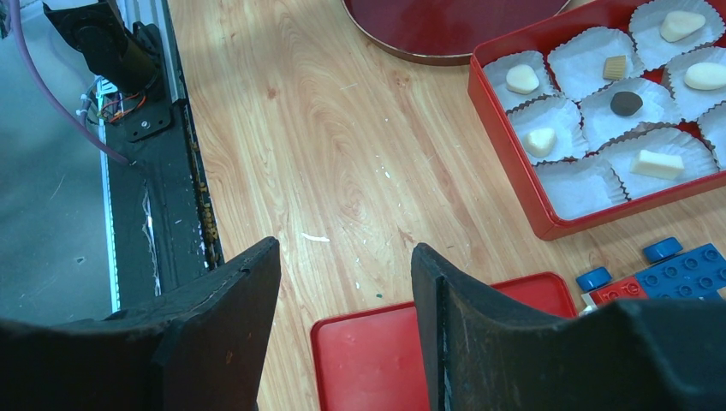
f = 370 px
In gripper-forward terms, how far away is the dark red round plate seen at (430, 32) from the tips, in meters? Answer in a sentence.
The approach-axis offset between the TCP and the dark red round plate seen at (430, 32) is 0.373 meters.

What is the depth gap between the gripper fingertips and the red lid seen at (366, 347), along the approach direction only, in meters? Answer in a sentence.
The approach-axis offset between the TCP and the red lid seen at (366, 347) is 0.040 meters.

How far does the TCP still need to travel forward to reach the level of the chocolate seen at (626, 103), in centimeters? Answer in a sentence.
The approach depth from the fingertips to the chocolate seen at (626, 103) is about 22.7 centimeters.

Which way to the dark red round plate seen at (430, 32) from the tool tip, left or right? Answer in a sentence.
Aligning the TCP with the dark red round plate seen at (430, 32) requires a shift to the right.

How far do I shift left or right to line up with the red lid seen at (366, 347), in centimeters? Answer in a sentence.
Centering the tool tip on the red lid seen at (366, 347) calls for a sideways translation of 1.3 centimeters to the right.

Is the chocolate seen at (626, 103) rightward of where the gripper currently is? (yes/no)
yes

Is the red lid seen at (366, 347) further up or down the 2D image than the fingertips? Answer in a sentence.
The red lid seen at (366, 347) is further down in the 2D image.

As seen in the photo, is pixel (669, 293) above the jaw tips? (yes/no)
No.

